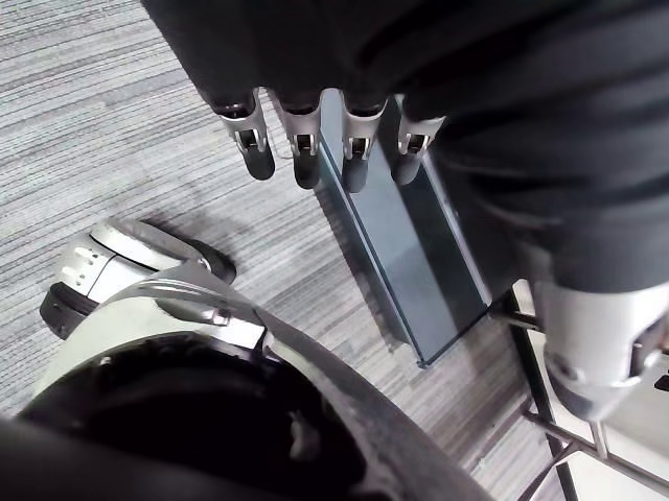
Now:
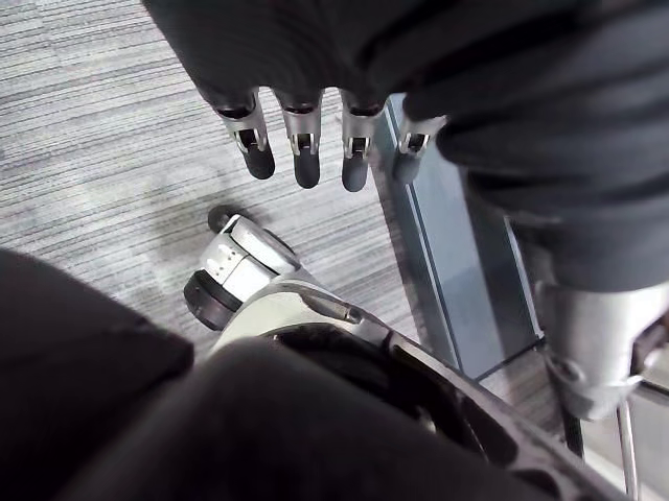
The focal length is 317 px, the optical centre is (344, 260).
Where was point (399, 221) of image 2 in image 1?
[338, 212]
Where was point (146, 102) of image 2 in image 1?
[32, 120]
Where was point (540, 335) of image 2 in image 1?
[488, 303]
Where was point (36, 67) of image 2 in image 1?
out of view
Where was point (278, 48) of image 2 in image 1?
on the gripper
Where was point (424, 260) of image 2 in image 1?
[363, 245]
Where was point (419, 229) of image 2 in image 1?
[353, 214]
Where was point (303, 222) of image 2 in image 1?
[236, 227]
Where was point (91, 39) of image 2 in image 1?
out of view
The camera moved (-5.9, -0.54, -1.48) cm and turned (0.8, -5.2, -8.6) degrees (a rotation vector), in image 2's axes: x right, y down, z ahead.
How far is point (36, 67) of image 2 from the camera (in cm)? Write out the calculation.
Same point in image 1: out of view, so can't triangulate
Depth ≈ 47.1 cm
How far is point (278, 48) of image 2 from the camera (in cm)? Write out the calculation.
Same point in image 1: it moves with the camera, so can't triangulate
Depth ≈ 6.9 cm
